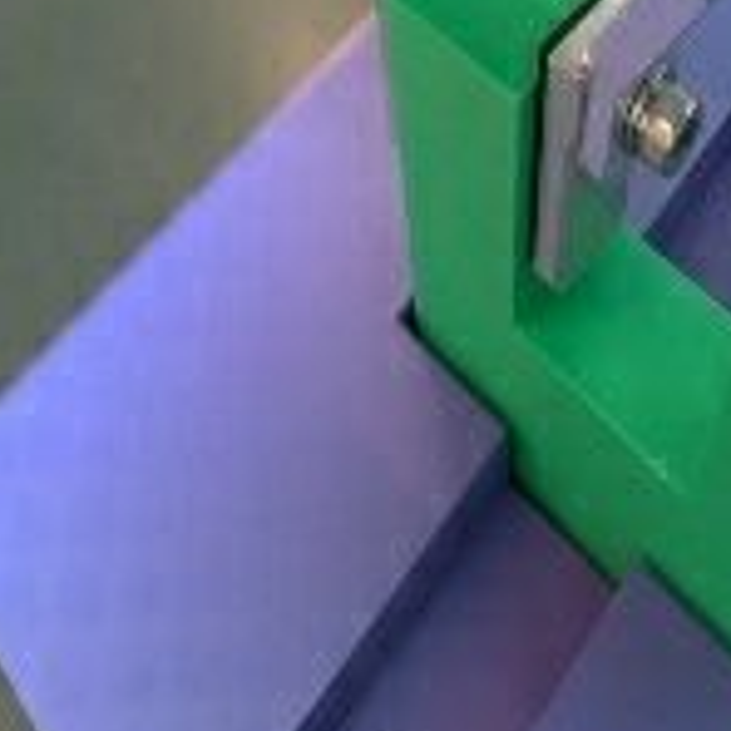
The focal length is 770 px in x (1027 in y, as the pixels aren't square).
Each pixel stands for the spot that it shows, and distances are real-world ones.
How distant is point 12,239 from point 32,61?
71mm

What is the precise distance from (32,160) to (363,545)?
8.12 inches

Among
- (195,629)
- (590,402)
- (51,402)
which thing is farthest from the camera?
(51,402)

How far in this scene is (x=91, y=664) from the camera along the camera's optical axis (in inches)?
6.42

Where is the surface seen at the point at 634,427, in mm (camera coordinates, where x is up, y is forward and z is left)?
(-8, 134, -48)

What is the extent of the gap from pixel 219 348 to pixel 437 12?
0.299 ft

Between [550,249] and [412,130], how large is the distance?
0.099 feet

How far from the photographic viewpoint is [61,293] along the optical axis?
27.4 cm

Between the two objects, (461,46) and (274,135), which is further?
(274,135)

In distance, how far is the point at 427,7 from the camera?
120 mm

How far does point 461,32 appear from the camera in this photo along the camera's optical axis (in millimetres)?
117

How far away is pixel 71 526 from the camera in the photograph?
0.579 feet

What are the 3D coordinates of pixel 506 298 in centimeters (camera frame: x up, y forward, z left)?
(0.9, 14.3, -2.7)

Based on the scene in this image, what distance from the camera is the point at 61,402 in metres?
0.191

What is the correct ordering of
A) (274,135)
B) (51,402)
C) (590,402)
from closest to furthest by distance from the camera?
(590,402), (51,402), (274,135)

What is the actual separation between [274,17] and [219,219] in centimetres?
13.2

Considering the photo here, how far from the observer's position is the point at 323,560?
0.534ft

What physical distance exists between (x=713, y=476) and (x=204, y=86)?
0.778 feet

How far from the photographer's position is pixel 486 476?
0.169 metres

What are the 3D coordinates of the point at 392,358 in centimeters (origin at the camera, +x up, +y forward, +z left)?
(0.1, 17.9, -0.7)

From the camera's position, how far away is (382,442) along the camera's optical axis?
171 mm

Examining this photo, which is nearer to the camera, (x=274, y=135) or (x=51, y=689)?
(x=51, y=689)

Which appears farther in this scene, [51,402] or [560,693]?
[51,402]
